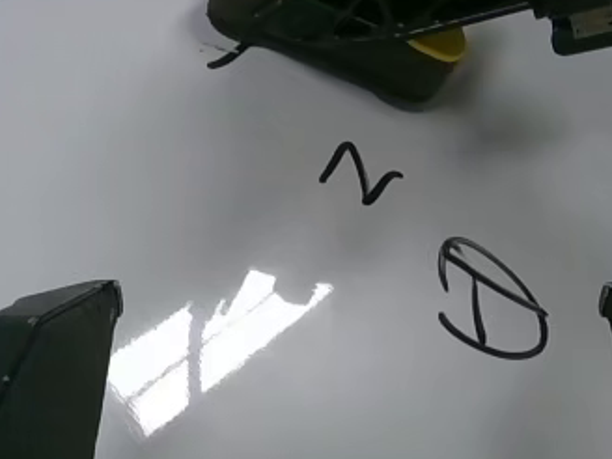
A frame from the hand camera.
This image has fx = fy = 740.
**Question:** How distant is the surface at <502, 415> from the surface at <607, 267>, in centimeters? No need to be exact. Reply in plain English.
**Answer:** approx 6 centimetres

**Question:** Could you estimate how far the surface at <180, 394> is from the camera, in centimeters? No need to be exact. Reply in plain English.
**Answer:** It's about 15 centimetres away.

**Question:** Estimate the distance from the camera to the surface at <157, 344>. Answer in centimeters. No need to be exact. Reply in plain English.
**Answer:** Estimated at 15 centimetres.

**Question:** How far is the surface at <260, 234> from me, looking through this camera, in centimeters? No need to be exact. Reply in plain English.
**Answer:** It's about 18 centimetres away.

**Question:** Need the farther of the surface at <502, 415> and the surface at <605, 152> from the camera. Reply in plain English.
**Answer:** The more distant is the surface at <605, 152>.

